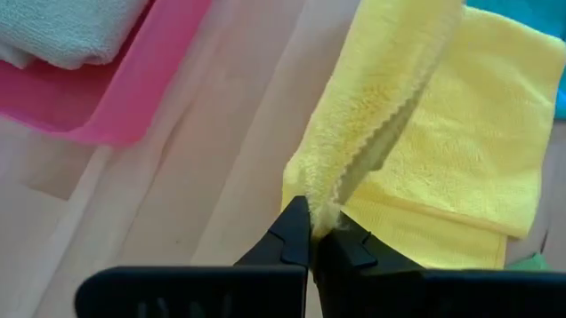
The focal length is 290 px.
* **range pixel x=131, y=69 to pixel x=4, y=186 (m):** 0.13
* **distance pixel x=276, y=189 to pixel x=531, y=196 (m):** 0.20
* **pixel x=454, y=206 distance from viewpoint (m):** 0.21
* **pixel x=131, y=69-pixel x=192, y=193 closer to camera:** pixel x=131, y=69
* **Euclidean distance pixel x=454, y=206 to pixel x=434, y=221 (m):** 0.02
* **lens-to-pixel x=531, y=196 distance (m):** 0.22
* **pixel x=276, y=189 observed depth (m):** 0.21
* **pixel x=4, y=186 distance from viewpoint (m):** 0.20
